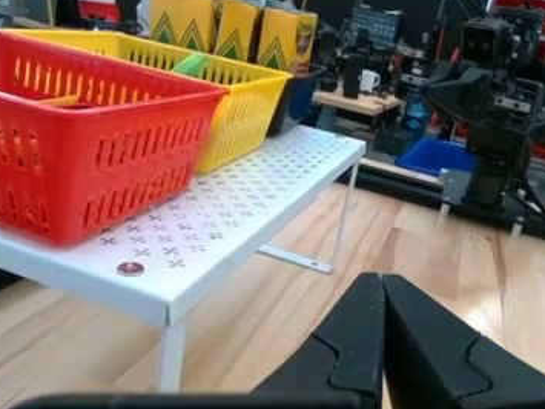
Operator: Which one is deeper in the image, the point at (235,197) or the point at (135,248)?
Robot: the point at (235,197)
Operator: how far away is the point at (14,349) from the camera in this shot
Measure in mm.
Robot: 348 millimeters
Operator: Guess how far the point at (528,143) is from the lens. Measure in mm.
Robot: 638 millimeters
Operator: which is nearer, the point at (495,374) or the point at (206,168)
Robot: the point at (495,374)
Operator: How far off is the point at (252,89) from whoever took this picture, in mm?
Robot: 308 millimeters
